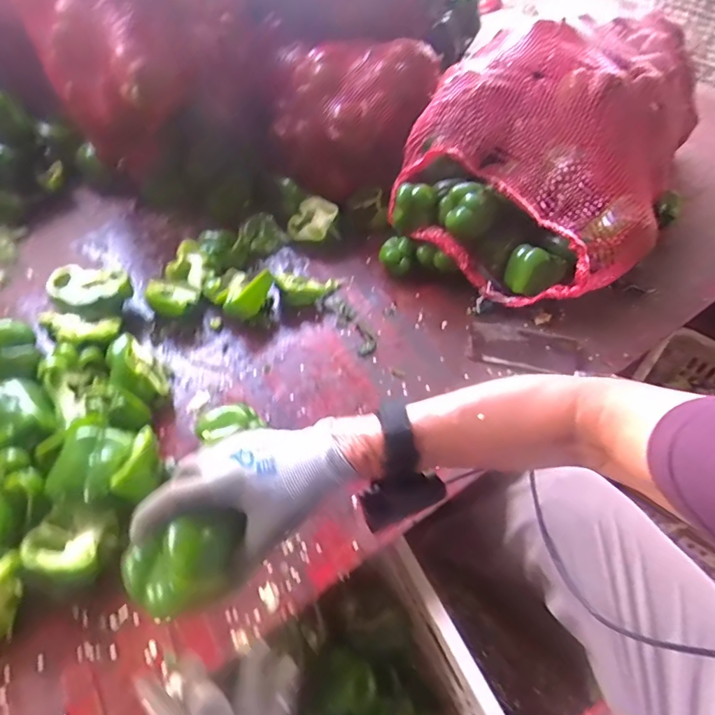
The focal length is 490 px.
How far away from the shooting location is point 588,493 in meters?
0.542

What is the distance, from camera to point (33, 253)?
859mm

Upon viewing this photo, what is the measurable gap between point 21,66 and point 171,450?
95.7 cm

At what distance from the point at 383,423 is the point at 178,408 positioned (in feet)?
1.222

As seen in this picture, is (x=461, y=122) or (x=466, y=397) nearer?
(x=466, y=397)

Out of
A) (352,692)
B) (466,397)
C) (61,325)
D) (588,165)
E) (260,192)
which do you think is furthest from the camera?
(260,192)

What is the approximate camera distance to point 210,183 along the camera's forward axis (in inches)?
35.84

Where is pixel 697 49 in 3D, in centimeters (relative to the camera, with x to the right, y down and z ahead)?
(135.6, -122.8, 194.1)

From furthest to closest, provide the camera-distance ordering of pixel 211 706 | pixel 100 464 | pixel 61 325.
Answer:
pixel 61 325, pixel 100 464, pixel 211 706

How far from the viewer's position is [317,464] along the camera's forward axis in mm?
374

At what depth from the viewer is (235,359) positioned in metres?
0.711

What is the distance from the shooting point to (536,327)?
2.571 ft

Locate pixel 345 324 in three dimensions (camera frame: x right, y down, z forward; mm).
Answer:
(-18, -52, 767)

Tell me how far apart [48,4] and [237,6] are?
28.4 cm

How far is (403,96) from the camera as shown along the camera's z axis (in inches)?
36.85

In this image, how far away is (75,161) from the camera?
3.195ft

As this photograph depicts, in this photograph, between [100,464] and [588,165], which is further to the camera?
[588,165]

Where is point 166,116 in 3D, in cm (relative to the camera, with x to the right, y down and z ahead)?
(-32.3, -40.6, 82.5)

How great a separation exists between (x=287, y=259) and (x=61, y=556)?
1.808 ft

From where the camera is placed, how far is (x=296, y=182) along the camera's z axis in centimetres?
89.4

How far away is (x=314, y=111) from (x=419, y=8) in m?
0.351

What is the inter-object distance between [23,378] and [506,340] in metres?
0.673

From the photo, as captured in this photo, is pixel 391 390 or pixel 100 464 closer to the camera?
pixel 100 464
